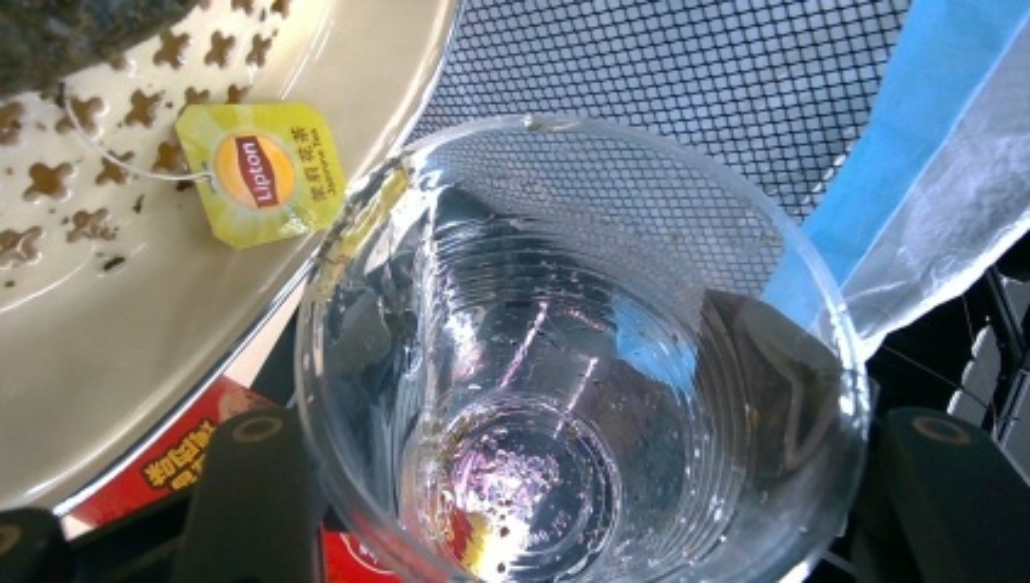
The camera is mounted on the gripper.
Q1. Grasp planning: width of the yellow tea bag tag @ [258, 144]? Tell me briefly.
A1. Around 1.2 in, I'd say.

Q2. In this picture, how far from the camera is the yellow tea bag tag @ [258, 144]? Tell me briefly.
A2. Roughly 4.4 in.

